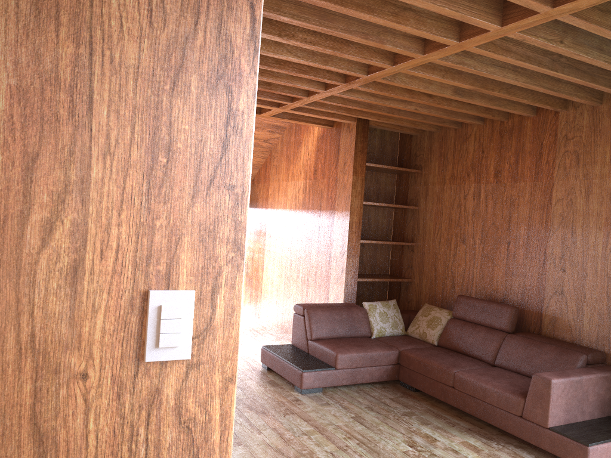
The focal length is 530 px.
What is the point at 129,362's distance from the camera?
916mm

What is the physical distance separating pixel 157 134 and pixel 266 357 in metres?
3.84

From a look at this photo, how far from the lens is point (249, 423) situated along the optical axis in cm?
336

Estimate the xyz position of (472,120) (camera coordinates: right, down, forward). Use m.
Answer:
(1.41, -1.00, 4.71)

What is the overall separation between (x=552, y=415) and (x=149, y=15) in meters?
3.19

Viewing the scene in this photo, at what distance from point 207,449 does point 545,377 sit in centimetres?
277

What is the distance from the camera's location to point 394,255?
5823 mm

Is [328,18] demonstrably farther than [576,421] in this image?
No

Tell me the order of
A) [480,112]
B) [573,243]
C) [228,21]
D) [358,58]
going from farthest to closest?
[480,112] > [573,243] > [358,58] > [228,21]

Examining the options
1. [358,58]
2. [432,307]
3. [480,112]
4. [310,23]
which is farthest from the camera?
[432,307]

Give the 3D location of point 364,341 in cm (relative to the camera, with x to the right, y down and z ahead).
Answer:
(43, 94, 452)

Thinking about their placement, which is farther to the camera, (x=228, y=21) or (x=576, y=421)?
(x=576, y=421)

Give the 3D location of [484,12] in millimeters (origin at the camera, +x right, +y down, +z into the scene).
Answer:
(792, -1021, 2456)

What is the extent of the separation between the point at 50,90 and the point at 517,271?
4.14 meters

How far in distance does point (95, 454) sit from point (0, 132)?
548mm

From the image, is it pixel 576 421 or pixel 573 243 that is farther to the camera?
pixel 573 243

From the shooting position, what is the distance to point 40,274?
0.84m

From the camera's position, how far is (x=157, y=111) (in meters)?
0.92

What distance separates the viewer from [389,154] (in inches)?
228

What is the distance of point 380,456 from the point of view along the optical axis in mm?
3018

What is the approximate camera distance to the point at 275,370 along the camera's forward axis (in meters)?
4.38

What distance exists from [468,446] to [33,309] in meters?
3.02

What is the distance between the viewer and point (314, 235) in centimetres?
568
